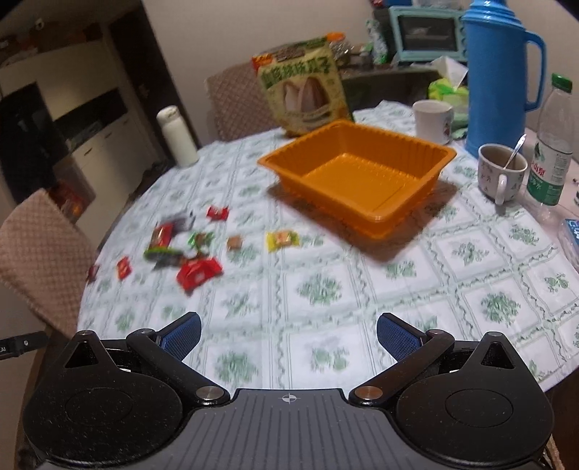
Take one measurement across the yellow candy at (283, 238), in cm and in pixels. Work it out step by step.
Physical span: about 5.1 cm
Edges: (265, 243), (298, 235)
Span in the image = sqrt((298 - 265)^2 + (243 - 235)^2) = 34 px
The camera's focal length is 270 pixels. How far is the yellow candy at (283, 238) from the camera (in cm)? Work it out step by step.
Distance = focal length * physical span / span in the image = 270 * 5.1 / 34 = 40.5 cm
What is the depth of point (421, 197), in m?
0.354
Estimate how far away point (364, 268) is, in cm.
32.3
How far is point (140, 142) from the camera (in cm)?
273.0
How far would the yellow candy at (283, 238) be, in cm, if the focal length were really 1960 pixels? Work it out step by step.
Distance = focal length * physical span / span in the image = 1960 * 5.1 / 34 = 294.0 cm
